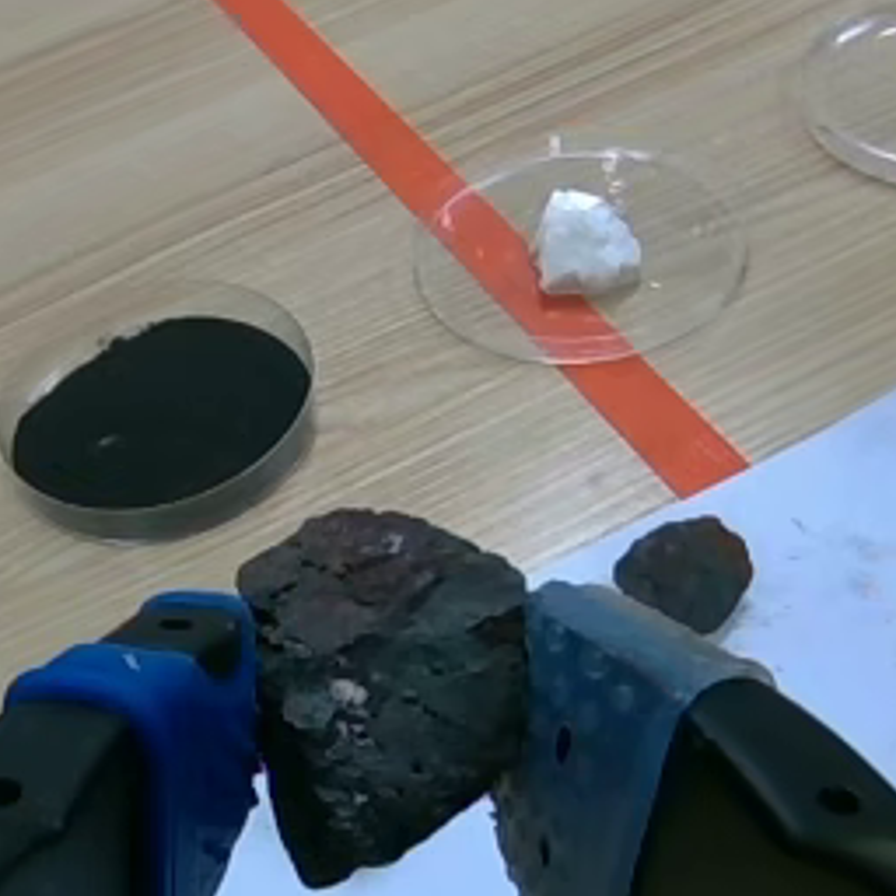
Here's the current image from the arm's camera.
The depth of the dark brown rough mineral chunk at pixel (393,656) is 0.123 m.
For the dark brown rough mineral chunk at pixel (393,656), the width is 0.025 m.
